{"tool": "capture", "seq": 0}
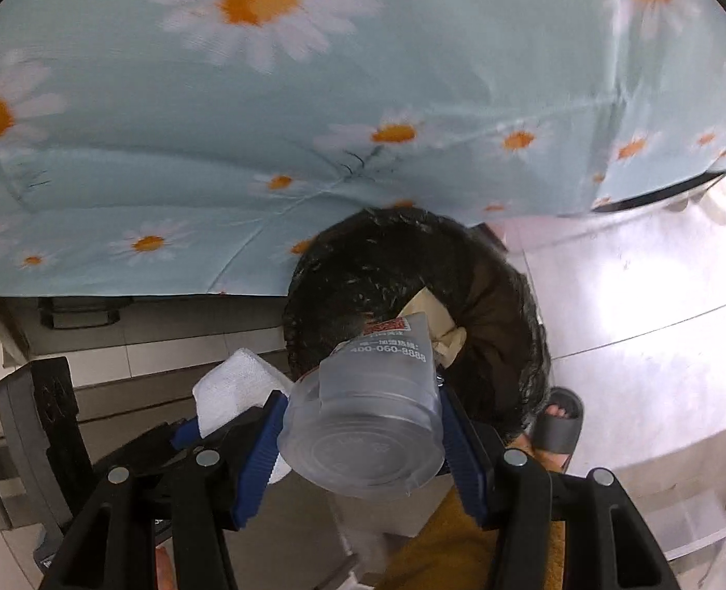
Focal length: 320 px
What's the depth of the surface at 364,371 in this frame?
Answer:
Approx. 3.9 inches.
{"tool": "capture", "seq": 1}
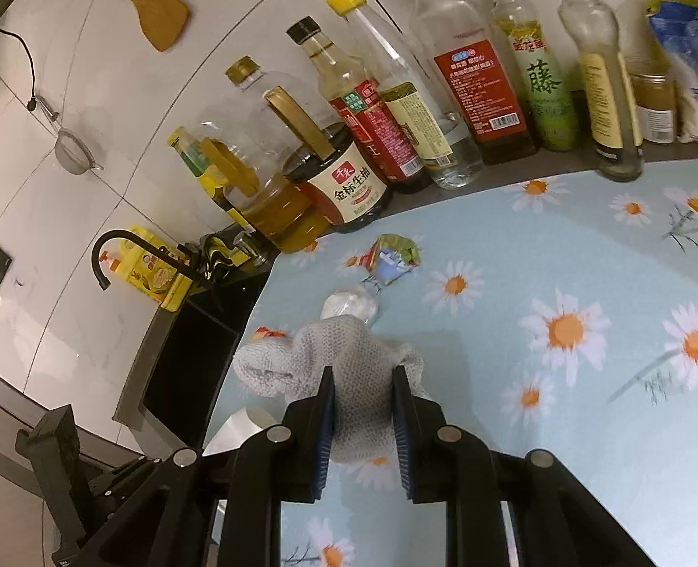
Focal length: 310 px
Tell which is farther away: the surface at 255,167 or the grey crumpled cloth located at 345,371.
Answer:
The surface at 255,167.
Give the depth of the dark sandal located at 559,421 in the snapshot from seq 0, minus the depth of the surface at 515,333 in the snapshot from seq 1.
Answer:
15.7 inches.
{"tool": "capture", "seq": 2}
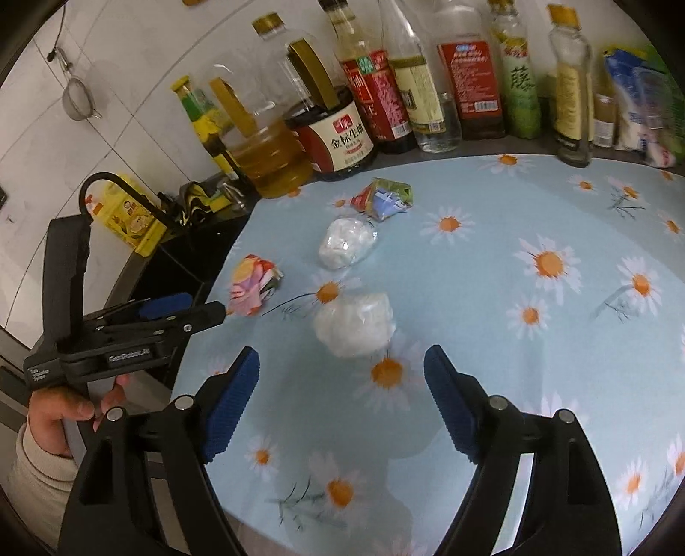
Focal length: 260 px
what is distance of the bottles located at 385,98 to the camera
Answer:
Approx. 10.4 inches.
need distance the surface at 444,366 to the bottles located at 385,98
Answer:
Approx. 12.4 inches.
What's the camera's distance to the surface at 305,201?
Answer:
Approx. 14.2 inches.
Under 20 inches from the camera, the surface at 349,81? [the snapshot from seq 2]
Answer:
Yes.
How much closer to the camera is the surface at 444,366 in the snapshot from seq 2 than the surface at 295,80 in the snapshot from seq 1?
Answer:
8.2 inches.
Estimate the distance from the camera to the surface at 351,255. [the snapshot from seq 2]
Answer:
Approx. 8.9 inches.
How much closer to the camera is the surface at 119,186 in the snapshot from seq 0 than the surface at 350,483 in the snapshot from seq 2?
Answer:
1.3 inches.
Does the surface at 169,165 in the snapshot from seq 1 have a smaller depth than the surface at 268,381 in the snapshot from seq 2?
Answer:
No.
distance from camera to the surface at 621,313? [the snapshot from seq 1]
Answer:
Approx. 5.8 inches.
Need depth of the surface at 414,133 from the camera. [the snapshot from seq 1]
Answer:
Approx. 11.0 inches.
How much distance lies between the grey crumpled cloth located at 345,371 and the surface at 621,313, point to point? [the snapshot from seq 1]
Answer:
Approx. 7.5 inches.
